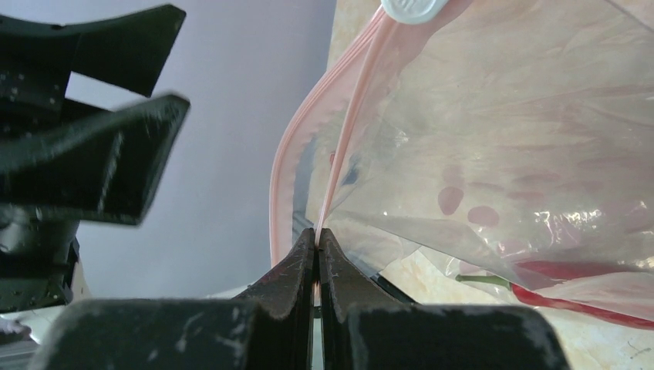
[request] Of the point at <468, 16> and the point at <544, 91>, which is a longer way from the camera?
[reply] point at <468, 16>
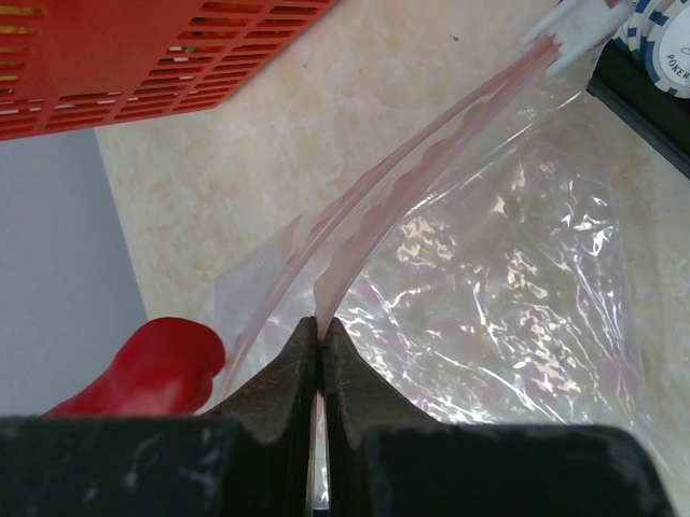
[request] Of the point at <390, 481> and the point at <0, 310>, which is a longer way from the camera?
[reply] point at <0, 310>
